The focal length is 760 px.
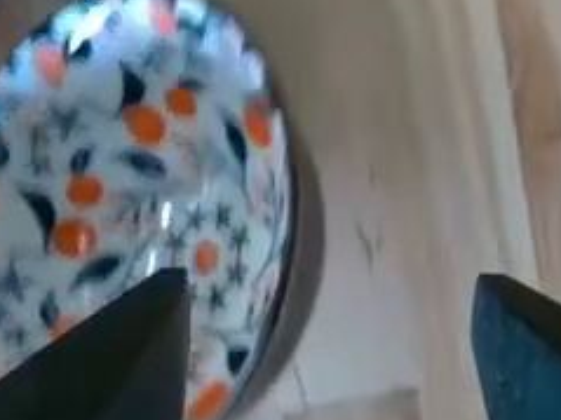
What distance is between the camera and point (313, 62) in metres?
0.222

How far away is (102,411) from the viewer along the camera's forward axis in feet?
0.214

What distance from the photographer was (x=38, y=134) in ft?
0.711

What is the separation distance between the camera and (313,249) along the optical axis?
234mm

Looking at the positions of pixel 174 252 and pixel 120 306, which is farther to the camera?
pixel 174 252

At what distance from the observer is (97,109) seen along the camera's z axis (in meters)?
0.218

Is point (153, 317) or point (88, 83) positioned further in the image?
point (88, 83)

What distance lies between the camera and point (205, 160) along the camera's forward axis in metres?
0.224

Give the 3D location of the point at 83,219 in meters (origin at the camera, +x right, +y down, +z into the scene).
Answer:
(-0.058, 0.003, 0.224)

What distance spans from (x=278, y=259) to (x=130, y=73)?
67mm

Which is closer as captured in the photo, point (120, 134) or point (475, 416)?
point (120, 134)

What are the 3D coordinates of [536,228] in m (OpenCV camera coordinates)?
(0.078, 0.006, 0.234)

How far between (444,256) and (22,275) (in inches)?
5.00

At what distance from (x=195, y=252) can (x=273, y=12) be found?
0.241 feet

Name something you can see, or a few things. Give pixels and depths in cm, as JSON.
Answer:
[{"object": "small red bowl", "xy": [109, 210], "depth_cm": 22.6}]

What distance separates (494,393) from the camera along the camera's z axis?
99mm

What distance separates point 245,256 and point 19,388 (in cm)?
15.2

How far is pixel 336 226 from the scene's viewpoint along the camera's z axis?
23.3 centimetres
